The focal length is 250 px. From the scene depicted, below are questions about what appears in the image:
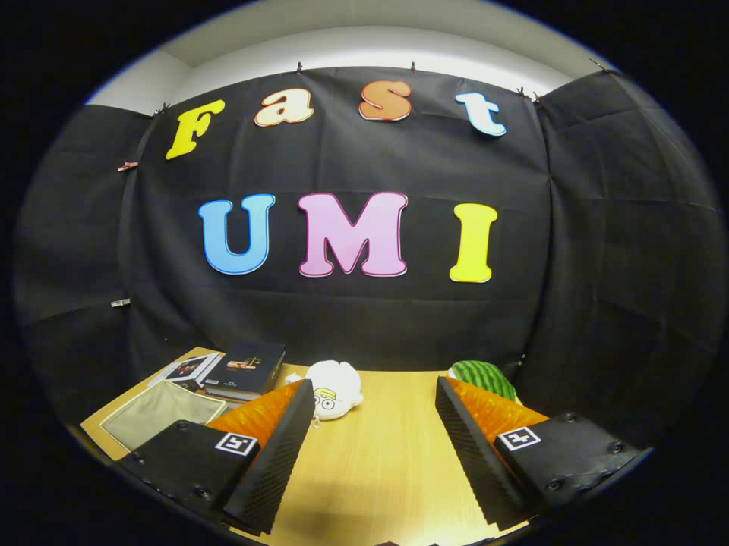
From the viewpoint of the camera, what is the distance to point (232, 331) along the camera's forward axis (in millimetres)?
883

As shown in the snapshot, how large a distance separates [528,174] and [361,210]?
2.302ft

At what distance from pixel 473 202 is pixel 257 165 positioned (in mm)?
799

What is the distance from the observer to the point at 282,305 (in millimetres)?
868

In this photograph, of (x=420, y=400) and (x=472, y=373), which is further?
(x=420, y=400)

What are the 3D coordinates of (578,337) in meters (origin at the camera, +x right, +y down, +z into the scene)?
(0.778, 0.260, 0.630)

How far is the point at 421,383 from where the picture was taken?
66.3 centimetres

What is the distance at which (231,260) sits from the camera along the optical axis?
842 millimetres

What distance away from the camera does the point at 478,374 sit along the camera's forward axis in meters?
0.474

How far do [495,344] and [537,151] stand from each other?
98.3cm

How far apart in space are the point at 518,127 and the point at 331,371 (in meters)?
1.263

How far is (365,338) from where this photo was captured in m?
0.884

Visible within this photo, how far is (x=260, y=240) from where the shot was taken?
2.712 feet

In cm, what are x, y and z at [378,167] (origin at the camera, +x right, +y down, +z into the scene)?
(4.4, -41.5, 77.9)

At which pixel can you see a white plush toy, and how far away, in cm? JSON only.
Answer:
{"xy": [334, 388], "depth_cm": 51.5}

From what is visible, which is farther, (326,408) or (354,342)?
(354,342)

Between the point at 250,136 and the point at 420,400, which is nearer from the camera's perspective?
the point at 420,400

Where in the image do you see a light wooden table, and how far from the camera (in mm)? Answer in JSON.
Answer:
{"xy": [377, 454], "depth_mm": 377}

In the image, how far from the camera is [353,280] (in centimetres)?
84.9

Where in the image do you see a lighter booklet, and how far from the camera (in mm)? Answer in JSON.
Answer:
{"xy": [187, 370], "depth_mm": 532}
